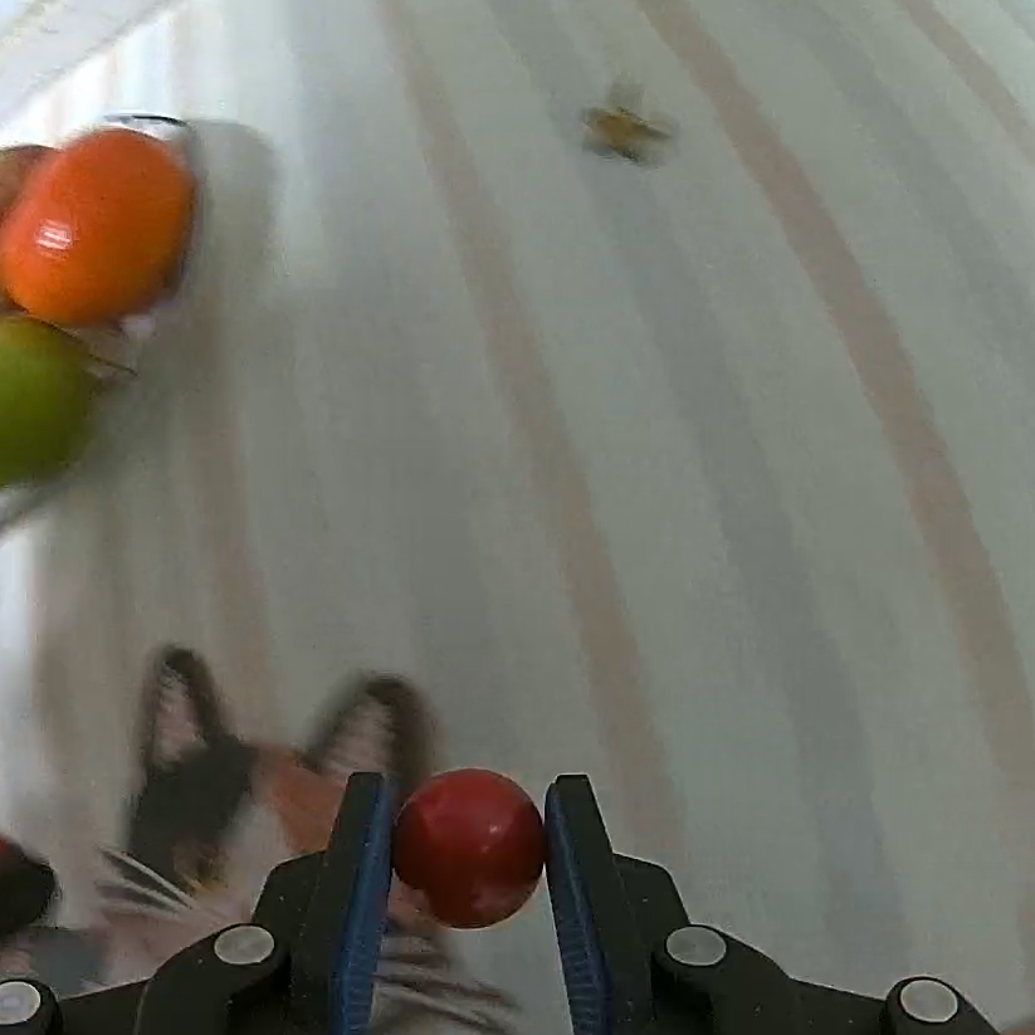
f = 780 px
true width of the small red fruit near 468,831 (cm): 2.5
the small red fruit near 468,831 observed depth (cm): 11.2
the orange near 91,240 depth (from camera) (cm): 18.2
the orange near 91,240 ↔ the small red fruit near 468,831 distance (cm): 18.4
